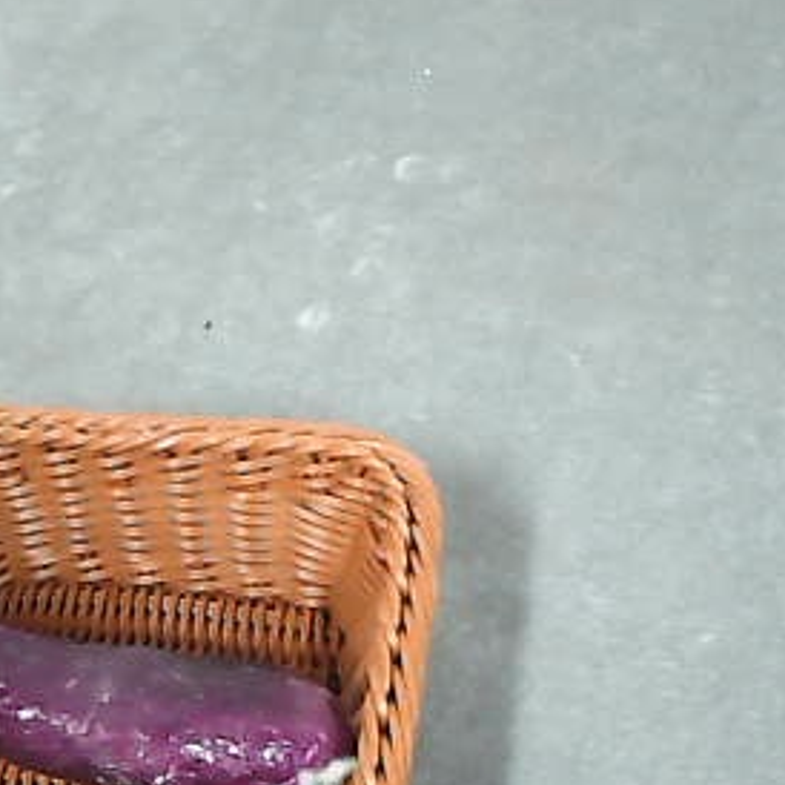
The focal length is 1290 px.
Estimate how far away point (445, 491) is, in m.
0.436
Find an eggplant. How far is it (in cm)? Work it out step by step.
Location: (190, 731)
Endpoints: (49, 773), (72, 643)
Apparent span = √((72 − 49)² + (773 − 643)²) = 132 px
True span ≈ 3.5 cm
Distance from the camera = focal length × true span ÷ apparent span = 1290 × 3.5 ÷ 132 = 34.2 cm
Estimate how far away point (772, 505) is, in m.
0.418
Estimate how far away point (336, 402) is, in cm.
45.9
